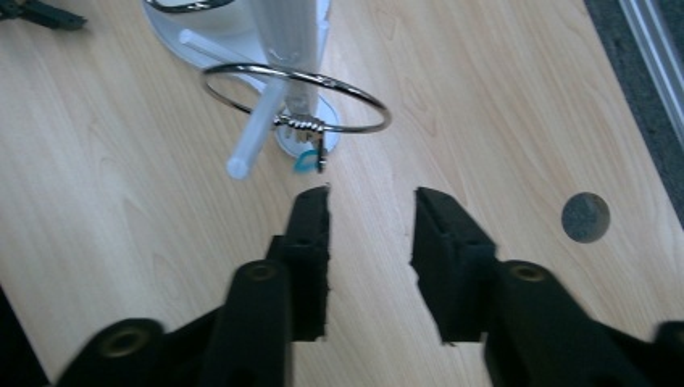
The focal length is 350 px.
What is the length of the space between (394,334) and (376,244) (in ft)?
0.287

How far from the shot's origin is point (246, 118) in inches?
12.46

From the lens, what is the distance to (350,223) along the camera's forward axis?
0.324m

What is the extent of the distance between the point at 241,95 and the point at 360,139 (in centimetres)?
11.5

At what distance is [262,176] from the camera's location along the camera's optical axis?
0.318m

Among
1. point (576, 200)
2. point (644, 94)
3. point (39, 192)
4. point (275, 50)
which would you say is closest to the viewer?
point (275, 50)

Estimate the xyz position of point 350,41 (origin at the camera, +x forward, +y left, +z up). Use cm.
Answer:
(32.2, -0.9, 14.0)

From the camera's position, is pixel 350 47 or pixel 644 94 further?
pixel 644 94

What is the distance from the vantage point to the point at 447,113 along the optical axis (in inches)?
12.93

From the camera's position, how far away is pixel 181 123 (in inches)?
12.32

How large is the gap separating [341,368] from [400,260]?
0.115 metres

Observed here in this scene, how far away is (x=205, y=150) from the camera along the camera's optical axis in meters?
0.314

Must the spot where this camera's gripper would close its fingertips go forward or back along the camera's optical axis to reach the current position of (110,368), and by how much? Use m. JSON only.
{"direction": "back", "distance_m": 0.063}

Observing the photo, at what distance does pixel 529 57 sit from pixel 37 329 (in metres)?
0.513

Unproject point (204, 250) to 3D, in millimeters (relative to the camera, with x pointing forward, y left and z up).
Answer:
(315, 123, -52)

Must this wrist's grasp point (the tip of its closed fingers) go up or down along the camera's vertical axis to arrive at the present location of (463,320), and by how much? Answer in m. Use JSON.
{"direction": "down", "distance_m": 0.021}

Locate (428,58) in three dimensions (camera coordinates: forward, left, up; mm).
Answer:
(326, -81, 125)

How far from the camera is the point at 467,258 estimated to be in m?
0.072

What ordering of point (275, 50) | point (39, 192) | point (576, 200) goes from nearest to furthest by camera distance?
point (275, 50) → point (39, 192) → point (576, 200)

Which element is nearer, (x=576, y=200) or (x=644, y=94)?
(x=576, y=200)

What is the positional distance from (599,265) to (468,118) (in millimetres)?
194

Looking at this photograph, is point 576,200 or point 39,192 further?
point 576,200

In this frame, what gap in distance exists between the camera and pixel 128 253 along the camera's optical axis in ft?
1.018

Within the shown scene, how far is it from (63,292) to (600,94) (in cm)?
53.2

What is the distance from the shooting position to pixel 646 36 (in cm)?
98.1

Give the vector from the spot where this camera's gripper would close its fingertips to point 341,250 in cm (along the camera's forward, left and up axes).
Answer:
(21.1, 0.9, -4.7)

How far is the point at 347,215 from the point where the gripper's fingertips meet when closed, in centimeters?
21.2
